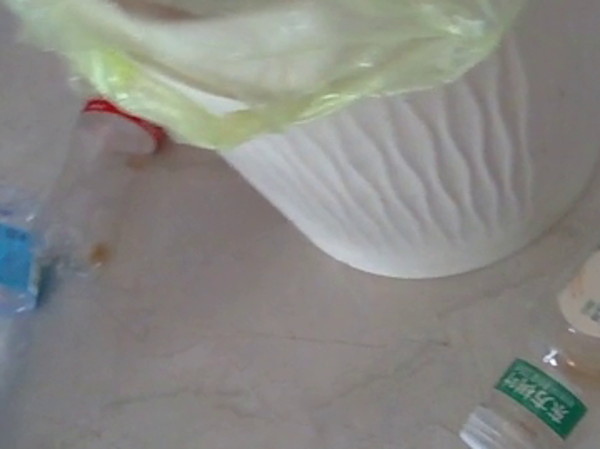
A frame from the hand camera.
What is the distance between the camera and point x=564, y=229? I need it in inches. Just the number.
14.9
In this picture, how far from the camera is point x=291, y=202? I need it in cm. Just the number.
33.5
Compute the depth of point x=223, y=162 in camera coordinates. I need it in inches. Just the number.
19.8
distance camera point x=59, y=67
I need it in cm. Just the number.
64.0
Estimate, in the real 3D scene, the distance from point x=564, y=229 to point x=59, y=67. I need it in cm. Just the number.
49.3
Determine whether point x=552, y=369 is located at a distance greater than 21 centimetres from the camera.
Yes
